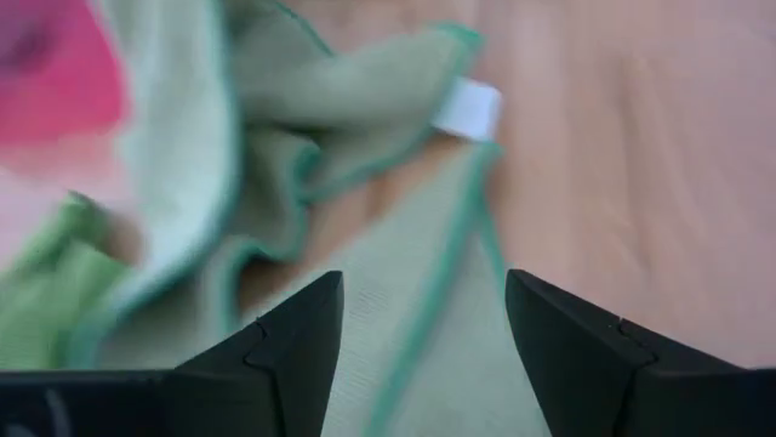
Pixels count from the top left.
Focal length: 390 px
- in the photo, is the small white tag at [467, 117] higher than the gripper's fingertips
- Yes.
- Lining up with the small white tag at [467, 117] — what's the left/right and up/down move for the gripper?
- 2.7 cm to the right / 3.8 cm up.
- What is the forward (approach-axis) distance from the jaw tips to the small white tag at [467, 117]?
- 10.1 cm.
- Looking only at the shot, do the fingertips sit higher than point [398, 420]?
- Yes.
